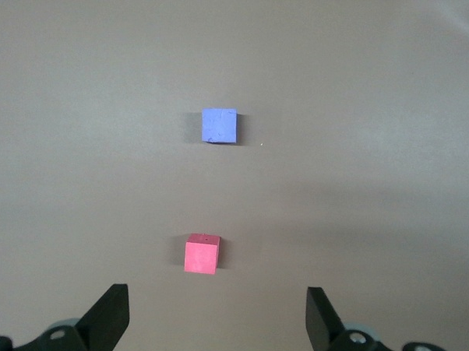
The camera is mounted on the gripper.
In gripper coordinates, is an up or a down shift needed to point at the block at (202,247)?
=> Move down.
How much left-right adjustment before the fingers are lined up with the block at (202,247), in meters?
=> About 0.056 m to the left.
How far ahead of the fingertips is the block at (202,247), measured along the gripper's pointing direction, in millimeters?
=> The block at (202,247): 401 mm.
